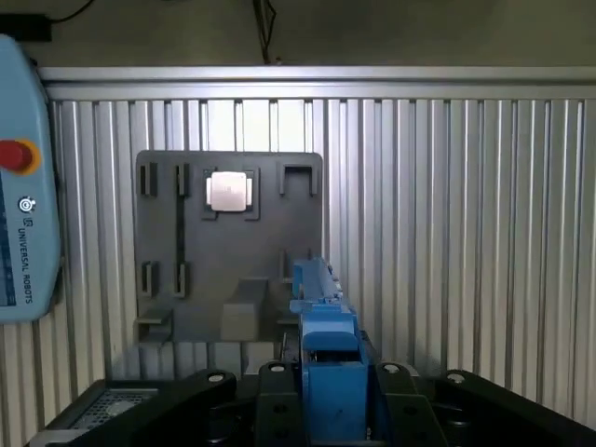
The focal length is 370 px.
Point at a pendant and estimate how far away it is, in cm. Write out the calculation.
Pixel: (20, 214)
Opposite edges: (30, 60), (30, 321)
Size in the image = 321 - 60 = 261 px
Actual size ≈ 27.4 cm
Distance = focal length × actual size / size in the image = 370 × 27.4 / 261 = 38.8 cm
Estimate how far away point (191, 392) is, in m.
0.096
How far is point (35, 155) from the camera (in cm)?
36.8
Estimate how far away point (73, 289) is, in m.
0.413
